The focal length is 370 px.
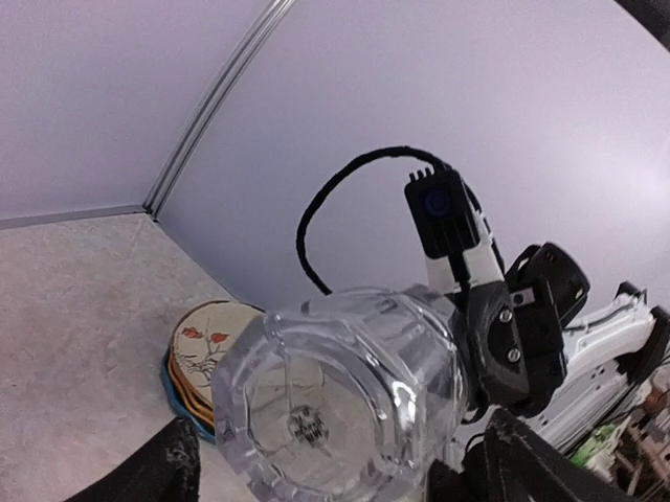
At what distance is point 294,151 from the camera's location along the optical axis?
0.654 m

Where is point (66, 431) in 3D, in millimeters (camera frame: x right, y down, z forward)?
(-248, 165, 248)

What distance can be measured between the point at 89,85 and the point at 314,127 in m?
0.387

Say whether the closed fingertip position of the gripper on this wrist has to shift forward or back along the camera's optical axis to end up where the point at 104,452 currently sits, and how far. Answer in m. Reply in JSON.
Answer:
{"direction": "forward", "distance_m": 0.166}

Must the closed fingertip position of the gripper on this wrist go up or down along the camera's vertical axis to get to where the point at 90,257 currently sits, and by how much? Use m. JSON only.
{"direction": "up", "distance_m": 0.042}

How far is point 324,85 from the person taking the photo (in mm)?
623

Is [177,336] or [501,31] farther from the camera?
[501,31]

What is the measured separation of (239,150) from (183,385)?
473 millimetres

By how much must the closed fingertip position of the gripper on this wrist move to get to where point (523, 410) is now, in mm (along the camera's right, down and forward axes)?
(106, 40, 86)

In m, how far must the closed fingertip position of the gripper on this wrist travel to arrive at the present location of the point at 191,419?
0.321

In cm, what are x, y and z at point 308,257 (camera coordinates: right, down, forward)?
(-5.1, 1.1, 67.5)

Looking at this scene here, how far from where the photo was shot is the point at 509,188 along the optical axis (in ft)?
1.877

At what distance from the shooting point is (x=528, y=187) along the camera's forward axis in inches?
22.17

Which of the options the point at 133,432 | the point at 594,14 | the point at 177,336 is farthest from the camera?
the point at 594,14

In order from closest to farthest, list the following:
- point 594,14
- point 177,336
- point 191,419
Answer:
point 191,419
point 177,336
point 594,14

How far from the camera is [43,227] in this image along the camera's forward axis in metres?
0.425

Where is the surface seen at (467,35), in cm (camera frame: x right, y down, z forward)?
(23.1, -38.2, 54.7)

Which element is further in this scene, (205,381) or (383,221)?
(383,221)

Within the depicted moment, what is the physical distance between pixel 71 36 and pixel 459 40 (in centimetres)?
59.8

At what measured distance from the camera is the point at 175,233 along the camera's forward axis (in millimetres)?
742

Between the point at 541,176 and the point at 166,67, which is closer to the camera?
the point at 166,67

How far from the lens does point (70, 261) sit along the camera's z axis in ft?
1.386

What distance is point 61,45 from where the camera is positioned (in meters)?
0.311

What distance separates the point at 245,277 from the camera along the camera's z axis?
71.2cm

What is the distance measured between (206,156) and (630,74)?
847mm

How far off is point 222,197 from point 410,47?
454 mm

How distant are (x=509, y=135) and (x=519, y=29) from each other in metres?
0.206
